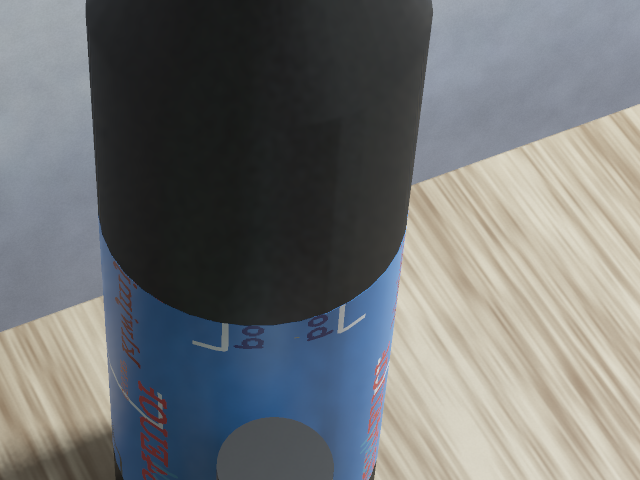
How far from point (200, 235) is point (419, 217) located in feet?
0.878

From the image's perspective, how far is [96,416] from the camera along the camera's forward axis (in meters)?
0.679

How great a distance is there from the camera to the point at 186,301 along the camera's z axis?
1.677 ft

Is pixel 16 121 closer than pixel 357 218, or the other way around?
pixel 357 218

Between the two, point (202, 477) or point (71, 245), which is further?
point (71, 245)

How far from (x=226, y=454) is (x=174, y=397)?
64 millimetres

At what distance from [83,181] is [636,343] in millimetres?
231

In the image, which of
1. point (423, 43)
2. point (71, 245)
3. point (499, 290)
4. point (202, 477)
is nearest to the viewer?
point (423, 43)

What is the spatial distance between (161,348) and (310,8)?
0.129 m

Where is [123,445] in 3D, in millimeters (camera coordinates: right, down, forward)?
(-62, 65, 598)

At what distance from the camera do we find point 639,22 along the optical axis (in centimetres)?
87.5

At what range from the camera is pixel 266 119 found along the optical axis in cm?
45.3

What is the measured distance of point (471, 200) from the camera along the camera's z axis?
0.753 m

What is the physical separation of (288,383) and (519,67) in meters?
0.355

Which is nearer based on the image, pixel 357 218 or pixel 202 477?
pixel 357 218

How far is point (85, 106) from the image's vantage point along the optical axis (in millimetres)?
741

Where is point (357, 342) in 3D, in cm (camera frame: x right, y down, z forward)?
(1.1, 2.9, 54.0)

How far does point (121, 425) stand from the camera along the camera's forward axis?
59.0 centimetres

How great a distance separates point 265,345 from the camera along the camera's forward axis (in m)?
0.521

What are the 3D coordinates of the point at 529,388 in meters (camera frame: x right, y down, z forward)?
(0.077, 0.054, 0.696)

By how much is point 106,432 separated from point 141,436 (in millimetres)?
99

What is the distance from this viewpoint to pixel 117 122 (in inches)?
18.78

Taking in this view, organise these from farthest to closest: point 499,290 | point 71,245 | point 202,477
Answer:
point 71,245
point 499,290
point 202,477
